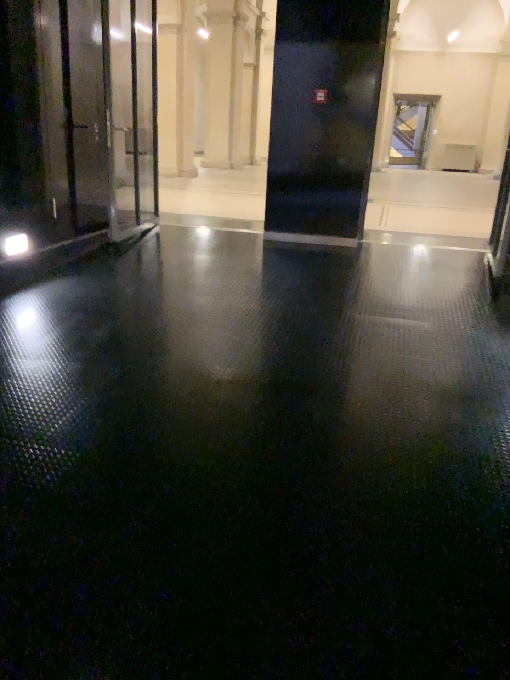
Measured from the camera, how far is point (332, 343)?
3.65 meters

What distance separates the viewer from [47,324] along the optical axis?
12.6 feet

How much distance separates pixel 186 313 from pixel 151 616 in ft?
8.40

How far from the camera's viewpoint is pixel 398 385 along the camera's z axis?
3148mm

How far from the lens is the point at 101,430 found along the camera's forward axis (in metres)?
2.62

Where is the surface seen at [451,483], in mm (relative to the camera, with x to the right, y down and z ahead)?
(821, 627, 2350)

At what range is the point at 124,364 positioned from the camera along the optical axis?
3.26 m

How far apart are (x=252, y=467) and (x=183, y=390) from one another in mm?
760

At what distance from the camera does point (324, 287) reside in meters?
4.70

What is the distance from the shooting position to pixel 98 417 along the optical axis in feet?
8.95

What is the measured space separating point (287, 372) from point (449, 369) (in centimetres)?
99

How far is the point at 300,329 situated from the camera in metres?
3.84

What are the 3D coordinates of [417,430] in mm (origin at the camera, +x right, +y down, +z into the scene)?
(789, 473, 2734)

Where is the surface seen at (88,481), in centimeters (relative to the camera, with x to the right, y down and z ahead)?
(-67, 60, 229)

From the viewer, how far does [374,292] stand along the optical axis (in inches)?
184
